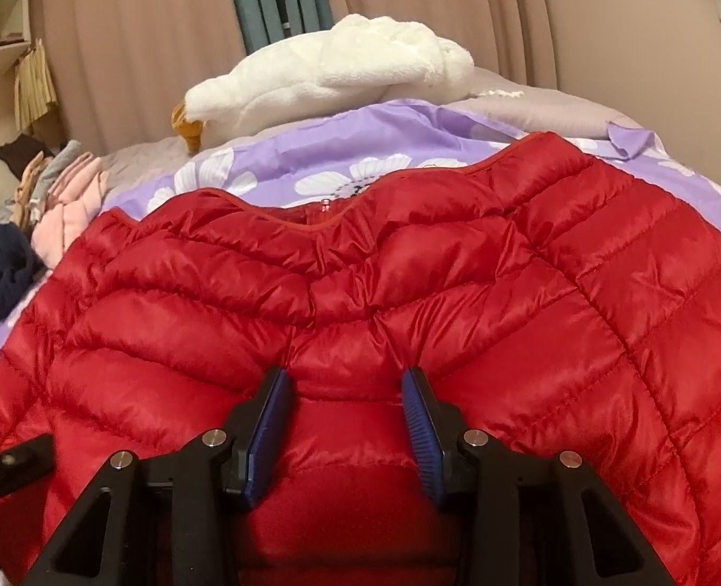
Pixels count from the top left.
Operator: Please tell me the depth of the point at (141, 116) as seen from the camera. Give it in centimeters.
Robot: 103.3
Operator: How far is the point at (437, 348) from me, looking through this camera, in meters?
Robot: 0.120
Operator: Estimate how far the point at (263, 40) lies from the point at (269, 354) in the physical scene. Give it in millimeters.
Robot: 1290
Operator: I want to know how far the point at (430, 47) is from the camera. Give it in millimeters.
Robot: 425
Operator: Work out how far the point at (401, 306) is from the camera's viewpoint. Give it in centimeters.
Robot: 13.1
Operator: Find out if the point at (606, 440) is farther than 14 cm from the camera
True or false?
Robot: false
